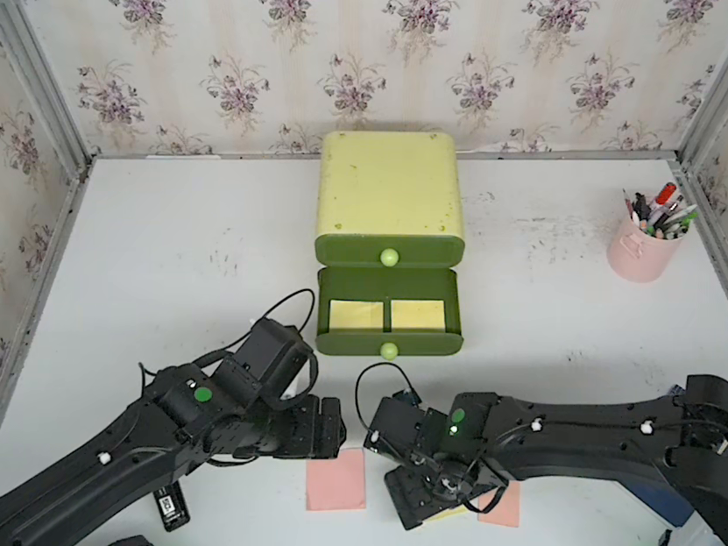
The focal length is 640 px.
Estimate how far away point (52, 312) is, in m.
1.030
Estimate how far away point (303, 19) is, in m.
1.059
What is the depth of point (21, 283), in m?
1.083
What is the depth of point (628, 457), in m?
0.487
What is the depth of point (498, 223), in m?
1.135
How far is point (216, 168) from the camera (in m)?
1.239
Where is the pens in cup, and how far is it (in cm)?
(666, 215), 101.5 cm
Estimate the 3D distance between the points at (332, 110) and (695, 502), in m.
0.896
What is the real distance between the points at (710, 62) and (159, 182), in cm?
102.9
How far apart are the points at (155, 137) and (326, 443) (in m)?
0.754
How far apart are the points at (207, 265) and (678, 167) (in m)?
0.922
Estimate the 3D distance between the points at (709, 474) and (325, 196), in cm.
56.8
